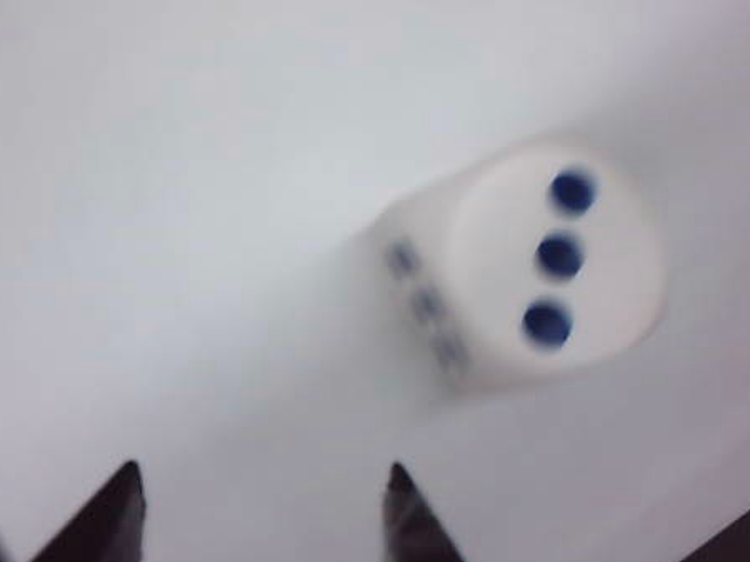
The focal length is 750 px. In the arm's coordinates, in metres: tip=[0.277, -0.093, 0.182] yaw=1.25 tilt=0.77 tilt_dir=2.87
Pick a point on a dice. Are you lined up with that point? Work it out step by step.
Dice: pixel (527, 260)
Where the gripper would land, going straight down: (332, 421)
Gap right in the picture: about 0.066 m
Gap up in the picture: about 0.056 m
Picture right, in the arm's axes = (cos(yaw), sin(yaw)) = (cos(1.25), sin(1.25)) = (0.315, 0.949)
Picture up, in the arm's axes = (-sin(yaw), cos(yaw)) = (-0.949, 0.315)
Move = gap right * picture right + gap up * picture up = 0.066 * (0.315, 0.949) + 0.056 * (-0.949, 0.315) = (-0.032, 0.080) m
Goal = tip + move = (0.277, -0.093) + (-0.032, 0.080) = (0.245, -0.013) m
Distance to move = sqrt((-0.032)^2 + 0.080^2) = 0.086 m
Lined up (within 0.02 m)? 0.086 >= 0.02, so no
